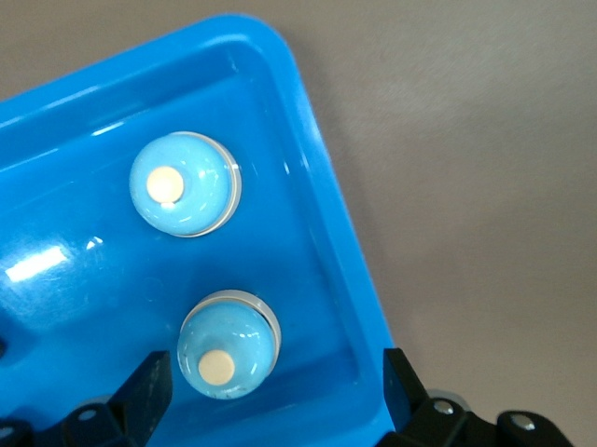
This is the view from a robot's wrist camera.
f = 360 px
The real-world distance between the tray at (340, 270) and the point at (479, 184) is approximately 11 centimetres.
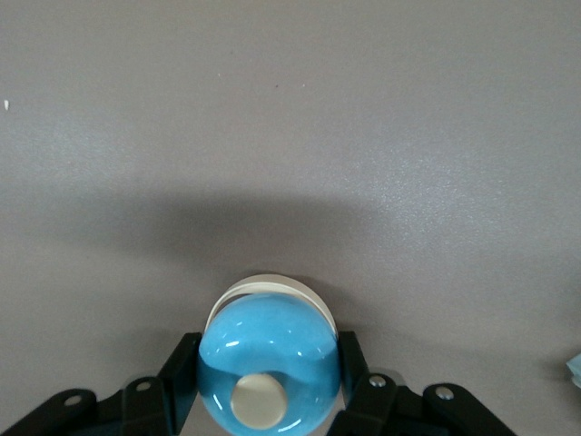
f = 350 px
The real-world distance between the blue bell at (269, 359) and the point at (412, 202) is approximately 9 centimetres.
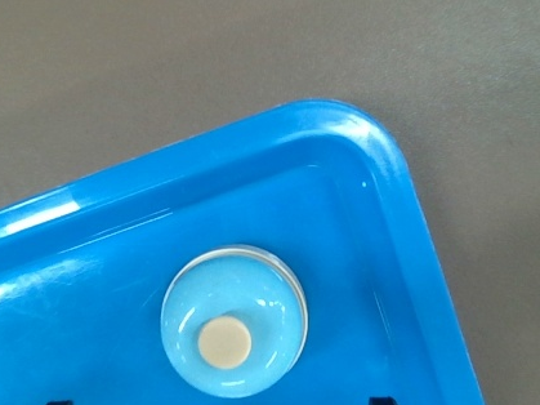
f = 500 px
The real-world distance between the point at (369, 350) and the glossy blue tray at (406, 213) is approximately 7 centimetres.
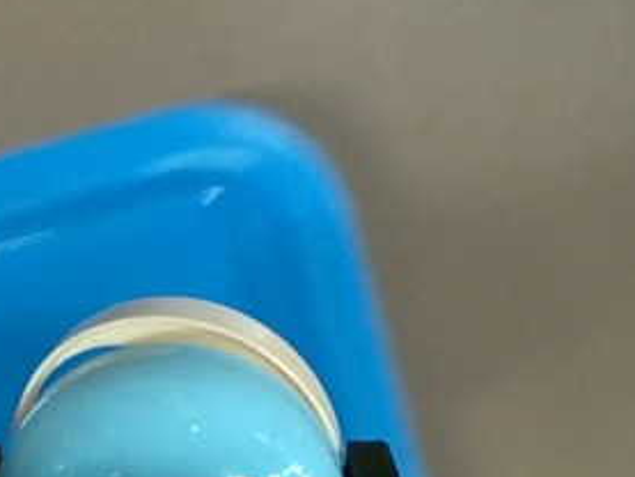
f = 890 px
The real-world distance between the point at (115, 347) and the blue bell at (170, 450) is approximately 3 centimetres.
